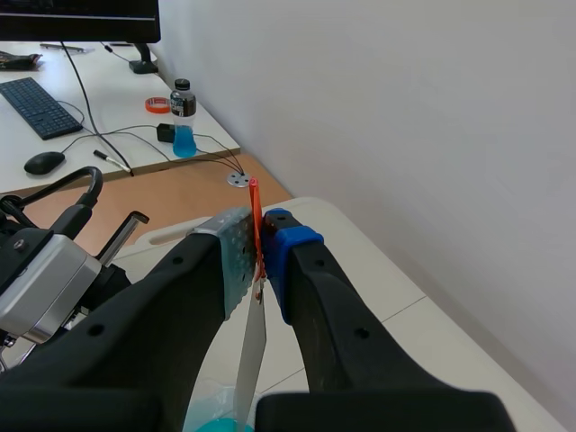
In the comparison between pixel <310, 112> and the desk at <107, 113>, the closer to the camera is pixel <310, 112>.
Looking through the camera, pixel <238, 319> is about 45.1 cm away.
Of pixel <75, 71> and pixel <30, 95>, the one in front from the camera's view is pixel <30, 95>.
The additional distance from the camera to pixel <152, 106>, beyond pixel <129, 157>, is 22.0 cm.
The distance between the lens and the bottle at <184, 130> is 101.0 cm.
